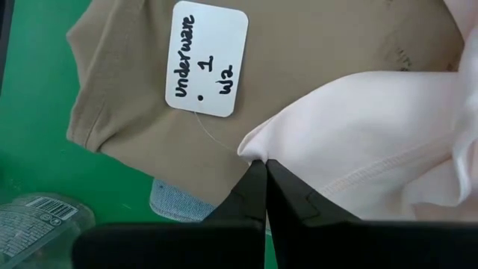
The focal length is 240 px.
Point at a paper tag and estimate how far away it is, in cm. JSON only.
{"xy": [207, 58], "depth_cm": 11.7}
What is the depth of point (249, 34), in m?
0.12
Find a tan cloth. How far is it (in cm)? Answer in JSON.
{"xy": [299, 45], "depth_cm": 11.8}
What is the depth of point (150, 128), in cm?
11.9
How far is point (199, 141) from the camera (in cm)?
12.3
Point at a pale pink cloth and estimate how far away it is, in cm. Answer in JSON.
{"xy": [250, 150], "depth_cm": 11.3}
